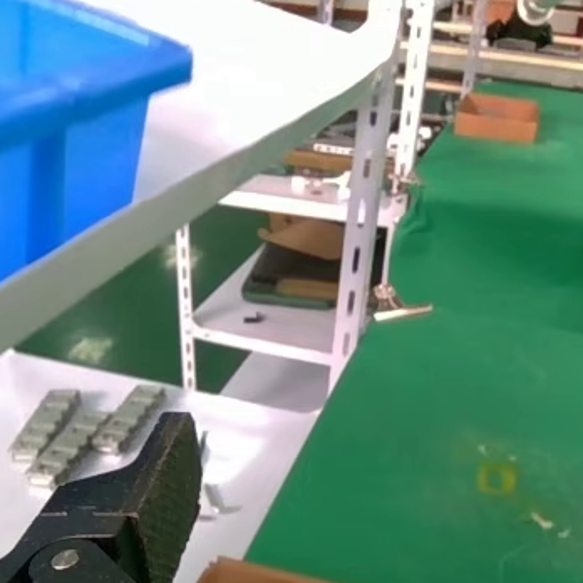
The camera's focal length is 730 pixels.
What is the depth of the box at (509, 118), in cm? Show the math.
Actual size ≈ 17.3 cm
Opposite edges: (458, 113), (538, 122)
Size in pixels = √((538 - 458)² + (122 - 113)²) = 81 px
Depth = focal length × actual size / size in pixels = 730 × 17.3 / 81 = 155.9 cm
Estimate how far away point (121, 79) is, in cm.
23.2
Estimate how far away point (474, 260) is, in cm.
130.1
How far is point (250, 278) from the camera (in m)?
1.896
